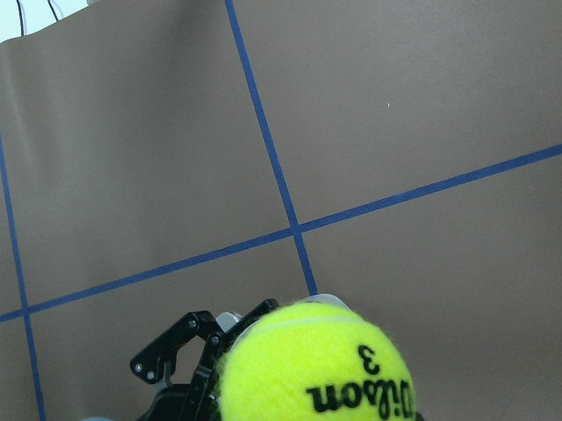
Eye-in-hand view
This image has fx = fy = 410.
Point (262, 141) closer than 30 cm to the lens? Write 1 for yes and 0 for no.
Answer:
0
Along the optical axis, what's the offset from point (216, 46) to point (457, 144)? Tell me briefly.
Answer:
About -8.6 cm.
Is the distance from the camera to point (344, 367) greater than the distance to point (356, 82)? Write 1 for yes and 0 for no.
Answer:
0
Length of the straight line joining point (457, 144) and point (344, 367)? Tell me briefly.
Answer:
Close to 37.7 cm.
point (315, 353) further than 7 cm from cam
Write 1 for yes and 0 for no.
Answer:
1
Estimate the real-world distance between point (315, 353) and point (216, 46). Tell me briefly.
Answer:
The distance is about 48.2 cm.
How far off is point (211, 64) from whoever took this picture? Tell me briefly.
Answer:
Approximately 52.4 cm.
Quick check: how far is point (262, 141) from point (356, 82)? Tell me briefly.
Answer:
It's about 13.1 cm.
